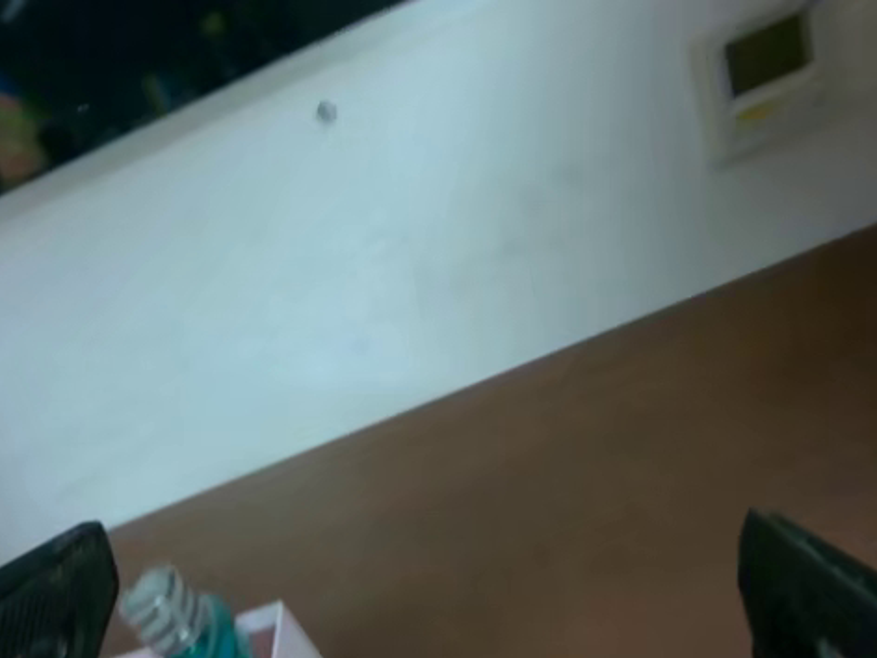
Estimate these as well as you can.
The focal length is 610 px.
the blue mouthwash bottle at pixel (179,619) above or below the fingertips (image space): Below.
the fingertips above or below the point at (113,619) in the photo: Above.
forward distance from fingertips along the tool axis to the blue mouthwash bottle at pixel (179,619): 0.137 meters.
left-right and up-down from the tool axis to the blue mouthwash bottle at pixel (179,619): 0.111 meters to the left / 0.180 meters down.
